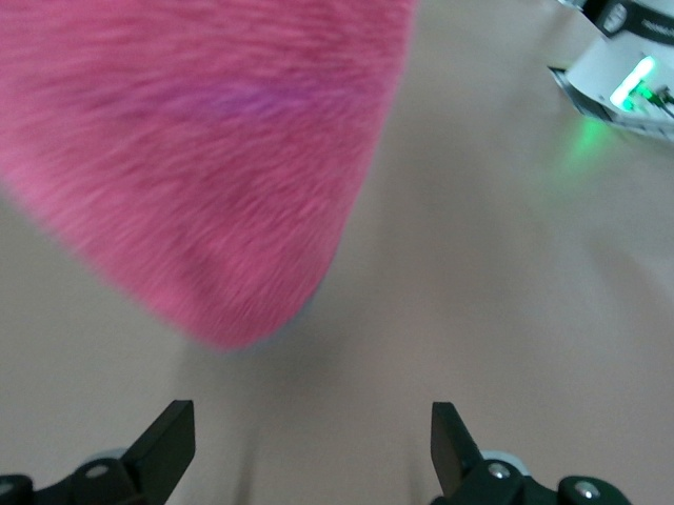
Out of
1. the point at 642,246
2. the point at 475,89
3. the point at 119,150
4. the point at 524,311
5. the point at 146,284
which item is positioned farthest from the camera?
the point at 475,89

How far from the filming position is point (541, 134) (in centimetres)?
55.4

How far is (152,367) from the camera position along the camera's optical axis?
0.804ft

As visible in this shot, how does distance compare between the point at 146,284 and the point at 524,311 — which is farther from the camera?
the point at 524,311

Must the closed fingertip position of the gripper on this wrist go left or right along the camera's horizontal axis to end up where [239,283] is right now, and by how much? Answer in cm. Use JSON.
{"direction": "left", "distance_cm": 3.0}

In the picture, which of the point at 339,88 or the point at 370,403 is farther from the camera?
the point at 370,403

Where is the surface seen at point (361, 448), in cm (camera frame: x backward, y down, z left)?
(-24.0, 11.3, -1.3)

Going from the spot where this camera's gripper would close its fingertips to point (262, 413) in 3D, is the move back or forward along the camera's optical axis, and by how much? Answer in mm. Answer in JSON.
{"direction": "forward", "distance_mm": 78}

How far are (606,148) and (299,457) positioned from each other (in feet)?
1.902

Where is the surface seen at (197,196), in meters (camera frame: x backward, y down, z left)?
(-0.136, -0.020, 0.048)

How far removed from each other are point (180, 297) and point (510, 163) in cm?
44.6

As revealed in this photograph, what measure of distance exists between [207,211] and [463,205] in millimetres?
332

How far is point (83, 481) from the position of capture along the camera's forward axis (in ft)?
0.328

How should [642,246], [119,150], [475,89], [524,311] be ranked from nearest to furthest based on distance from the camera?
[119,150] < [524,311] < [642,246] < [475,89]

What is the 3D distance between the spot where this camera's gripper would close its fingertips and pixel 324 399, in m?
0.096

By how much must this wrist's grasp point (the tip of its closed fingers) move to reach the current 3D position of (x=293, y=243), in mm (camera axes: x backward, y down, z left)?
(-2, -68, 9)

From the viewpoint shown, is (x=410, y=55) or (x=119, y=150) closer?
(x=119, y=150)

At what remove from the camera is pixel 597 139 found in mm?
578

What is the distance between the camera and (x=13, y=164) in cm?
11.4

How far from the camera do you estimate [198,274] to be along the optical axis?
0.153 metres

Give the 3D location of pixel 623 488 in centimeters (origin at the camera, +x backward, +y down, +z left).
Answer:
(-25.6, 14.7, -17.9)

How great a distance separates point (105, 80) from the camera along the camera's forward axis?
0.108 m

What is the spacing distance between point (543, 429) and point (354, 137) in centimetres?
24.1

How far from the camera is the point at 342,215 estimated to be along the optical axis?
179 mm

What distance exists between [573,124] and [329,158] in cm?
58.2

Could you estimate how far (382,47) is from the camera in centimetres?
13.6

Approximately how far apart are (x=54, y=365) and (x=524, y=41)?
35.74 inches
